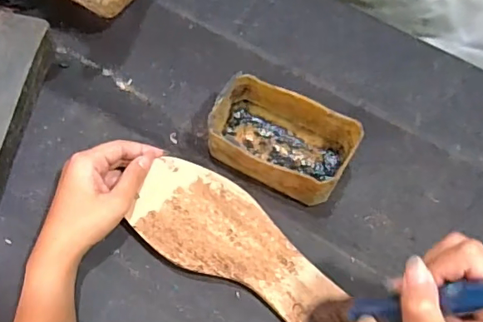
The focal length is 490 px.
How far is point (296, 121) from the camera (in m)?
0.420
